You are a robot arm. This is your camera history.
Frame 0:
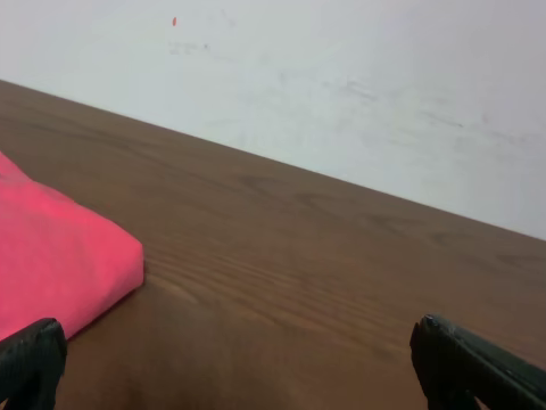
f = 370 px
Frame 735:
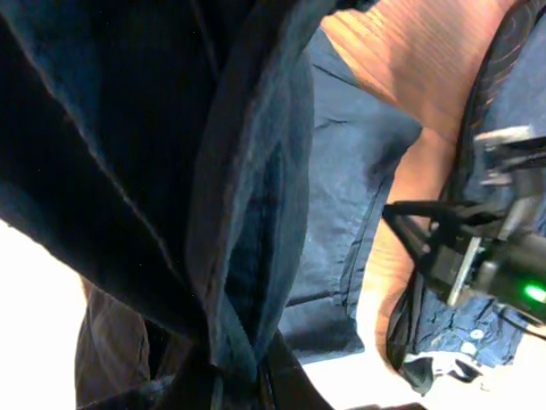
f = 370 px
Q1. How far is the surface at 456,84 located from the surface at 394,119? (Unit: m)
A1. 0.137

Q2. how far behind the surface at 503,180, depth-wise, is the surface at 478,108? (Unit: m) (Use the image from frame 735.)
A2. 0.212

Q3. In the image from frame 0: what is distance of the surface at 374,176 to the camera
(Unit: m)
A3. 0.623

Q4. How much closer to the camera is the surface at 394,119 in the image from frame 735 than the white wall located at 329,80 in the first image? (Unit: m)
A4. 0.161

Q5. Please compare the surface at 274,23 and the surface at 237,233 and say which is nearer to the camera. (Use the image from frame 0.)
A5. surface at 237,233

